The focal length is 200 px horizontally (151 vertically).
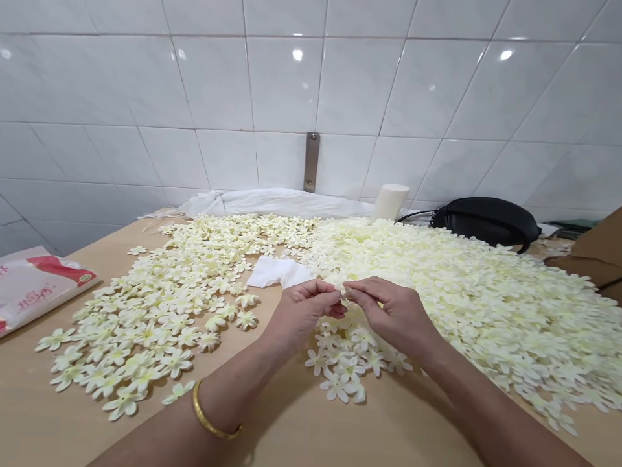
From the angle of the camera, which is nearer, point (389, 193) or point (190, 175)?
point (389, 193)

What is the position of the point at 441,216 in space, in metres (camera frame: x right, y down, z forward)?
(0.333, -0.057, 0.541)

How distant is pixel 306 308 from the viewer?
0.211m

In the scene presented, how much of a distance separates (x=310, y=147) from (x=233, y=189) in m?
0.270

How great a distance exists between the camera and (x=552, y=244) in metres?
0.595

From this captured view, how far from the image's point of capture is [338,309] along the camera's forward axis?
256 mm

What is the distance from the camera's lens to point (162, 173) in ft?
1.913

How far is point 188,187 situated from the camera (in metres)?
0.609

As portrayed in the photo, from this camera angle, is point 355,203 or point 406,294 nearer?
point 406,294

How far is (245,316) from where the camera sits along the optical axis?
11.36 inches

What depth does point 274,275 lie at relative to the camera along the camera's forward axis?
379mm

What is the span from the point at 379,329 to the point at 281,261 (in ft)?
0.792

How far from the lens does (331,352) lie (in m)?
0.250

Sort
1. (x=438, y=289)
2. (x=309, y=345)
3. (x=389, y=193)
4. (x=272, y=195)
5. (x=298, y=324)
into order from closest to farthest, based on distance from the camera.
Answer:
1. (x=298, y=324)
2. (x=309, y=345)
3. (x=438, y=289)
4. (x=389, y=193)
5. (x=272, y=195)

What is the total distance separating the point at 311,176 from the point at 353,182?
0.120 metres

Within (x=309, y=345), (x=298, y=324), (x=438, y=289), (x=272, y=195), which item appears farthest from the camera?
(x=272, y=195)

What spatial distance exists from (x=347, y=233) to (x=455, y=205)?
30.7 cm

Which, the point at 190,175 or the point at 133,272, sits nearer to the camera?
the point at 133,272

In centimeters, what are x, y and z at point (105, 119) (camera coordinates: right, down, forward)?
(-50.8, -37.4, 48.1)

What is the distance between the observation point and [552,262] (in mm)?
465

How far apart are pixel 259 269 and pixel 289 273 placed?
0.058 m

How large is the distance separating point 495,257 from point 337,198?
0.385m

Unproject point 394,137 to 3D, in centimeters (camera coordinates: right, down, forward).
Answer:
(19.7, -30.2, 49.4)
